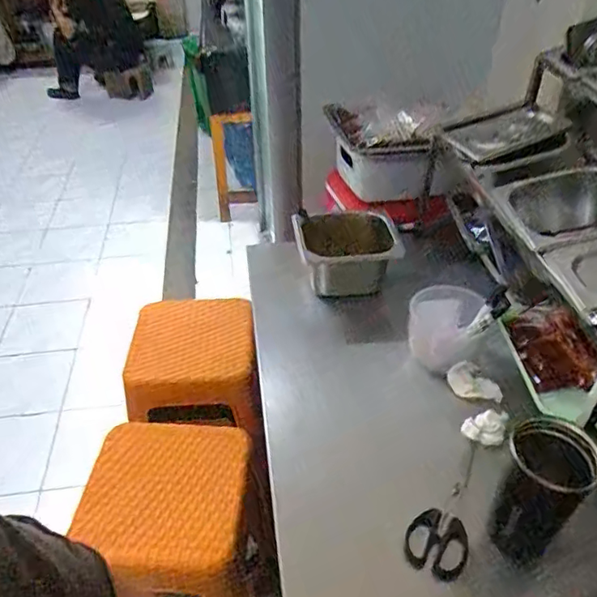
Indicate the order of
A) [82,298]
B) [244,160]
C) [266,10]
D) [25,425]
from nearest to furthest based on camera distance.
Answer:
1. [266,10]
2. [25,425]
3. [82,298]
4. [244,160]

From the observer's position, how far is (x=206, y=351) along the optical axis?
1192 mm

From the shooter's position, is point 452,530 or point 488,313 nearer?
point 452,530

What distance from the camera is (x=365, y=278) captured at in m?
0.934

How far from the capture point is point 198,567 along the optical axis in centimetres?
88.5

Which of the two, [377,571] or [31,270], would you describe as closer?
[377,571]

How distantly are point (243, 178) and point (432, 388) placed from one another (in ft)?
7.477

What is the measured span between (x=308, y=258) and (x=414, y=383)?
0.266 metres

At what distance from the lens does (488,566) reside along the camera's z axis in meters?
0.650

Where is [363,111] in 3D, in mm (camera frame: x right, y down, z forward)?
(124, -357, 1056)

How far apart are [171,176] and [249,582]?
2181 mm

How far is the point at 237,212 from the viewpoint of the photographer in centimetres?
254.4

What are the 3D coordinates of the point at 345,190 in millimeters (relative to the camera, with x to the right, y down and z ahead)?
(104, -238, 1220)

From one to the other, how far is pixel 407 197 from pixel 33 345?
162.1 centimetres

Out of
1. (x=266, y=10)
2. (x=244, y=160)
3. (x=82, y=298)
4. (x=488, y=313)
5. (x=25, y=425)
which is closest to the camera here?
(x=488, y=313)

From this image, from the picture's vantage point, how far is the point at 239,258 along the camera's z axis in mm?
2429

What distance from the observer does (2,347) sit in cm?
203.8

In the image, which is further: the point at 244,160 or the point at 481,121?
the point at 244,160

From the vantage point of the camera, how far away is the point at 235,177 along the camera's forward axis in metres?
2.810

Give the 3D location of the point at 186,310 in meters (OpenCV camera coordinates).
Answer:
(-0.254, 0.028, 1.260)

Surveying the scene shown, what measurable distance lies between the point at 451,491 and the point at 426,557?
0.091 m

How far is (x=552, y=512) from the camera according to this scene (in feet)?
1.901

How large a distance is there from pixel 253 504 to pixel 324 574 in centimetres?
26.7
